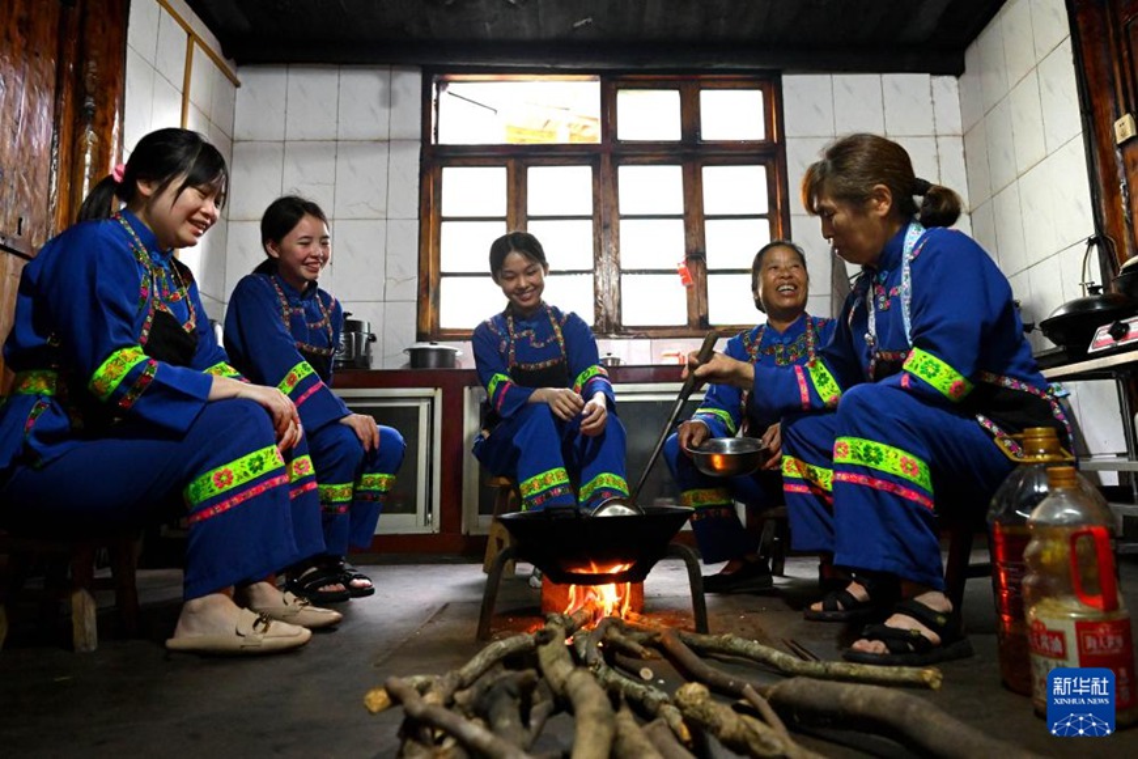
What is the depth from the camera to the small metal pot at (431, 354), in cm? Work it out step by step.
Opposite edges: (404, 352), (459, 352)
Actual size across the view ≈ 29.1 cm
Apparent size = 459 - 404 = 55 px
Focal length ≈ 690 px
Depth = focal length * actual size / apparent size = 690 * 29.1 / 55 = 365.1 cm
